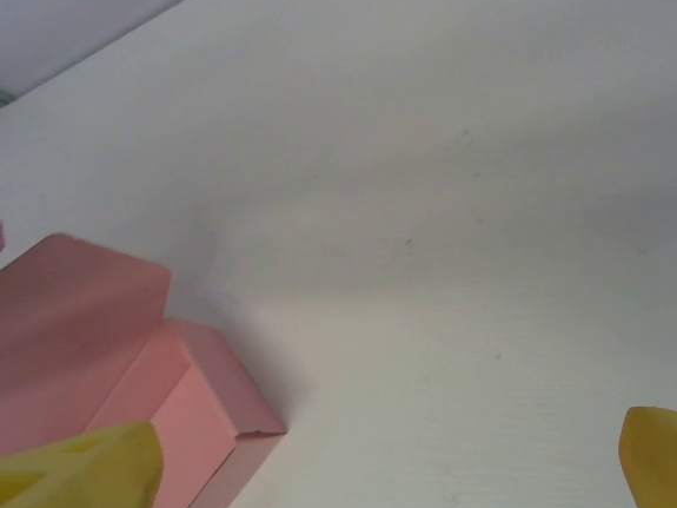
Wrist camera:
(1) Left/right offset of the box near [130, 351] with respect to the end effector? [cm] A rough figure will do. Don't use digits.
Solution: Sixteen centimetres to the left
